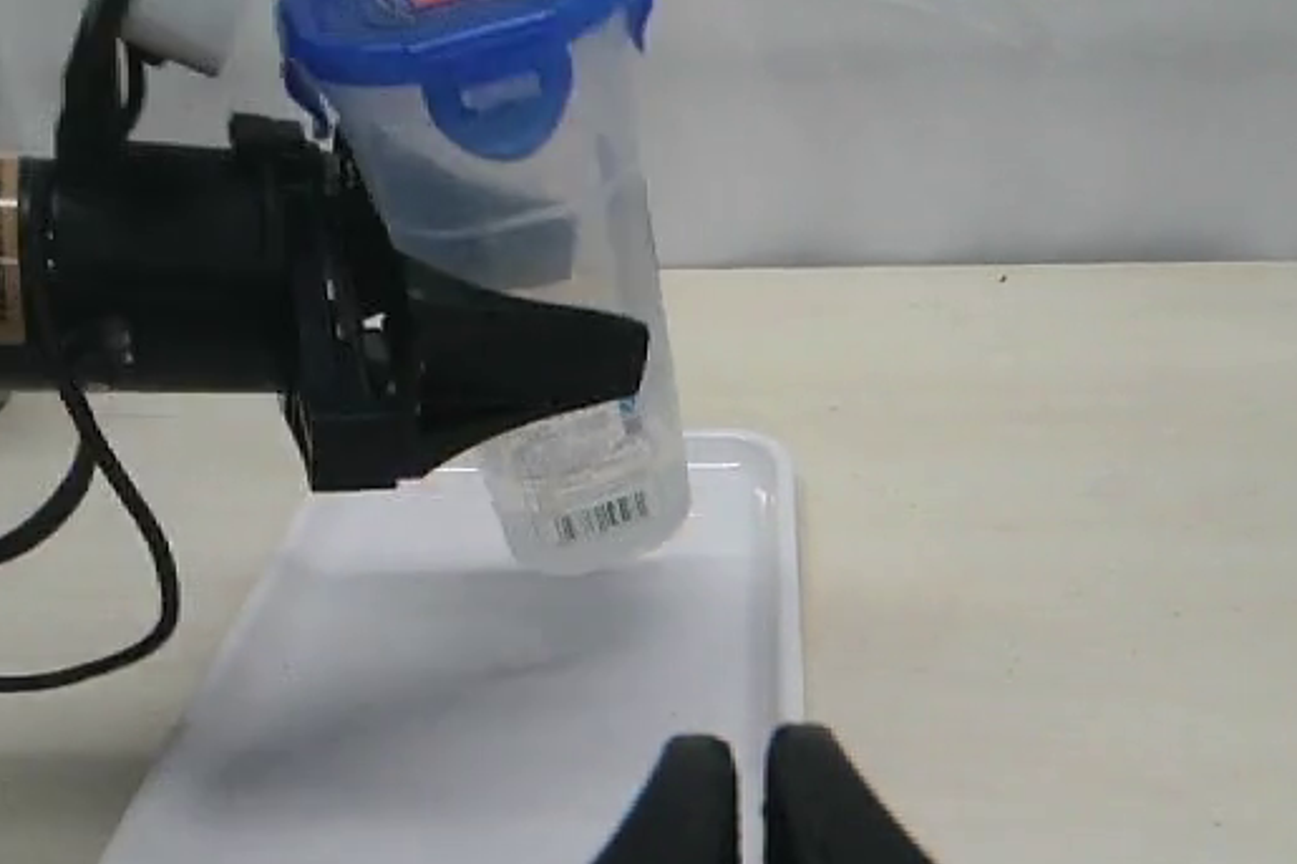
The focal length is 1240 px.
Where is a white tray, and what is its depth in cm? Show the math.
Location: (426, 726)
Edges: (184, 716), (801, 689)
Apparent size = √((801 − 184)² + (716 − 689)²) = 618 px
True size ≈ 19.9 cm
Depth = focal length × true size ÷ apparent size = 1240 × 19.9 ÷ 618 = 39.9 cm
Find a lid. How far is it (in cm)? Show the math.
Location: (358, 28)
Edges: (280, 31), (643, 31)
Apparent size = 643 − 280 = 363 px
True size ≈ 7.7 cm
Depth = focal length × true size ÷ apparent size = 1240 × 7.7 ÷ 363 = 26.3 cm
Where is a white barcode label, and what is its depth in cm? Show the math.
Location: (593, 520)
Edges: (557, 534), (648, 503)
Apparent size = √((648 − 557)² + (534 − 503)²) = 96 px
True size ≈ 2.8 cm
Depth = focal length × true size ÷ apparent size = 1240 × 2.8 ÷ 96 = 36.2 cm
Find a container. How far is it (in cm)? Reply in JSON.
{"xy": [477, 91], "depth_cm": 25.9}
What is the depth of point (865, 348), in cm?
61.0
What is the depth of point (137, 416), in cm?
58.1
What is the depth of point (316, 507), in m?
0.506
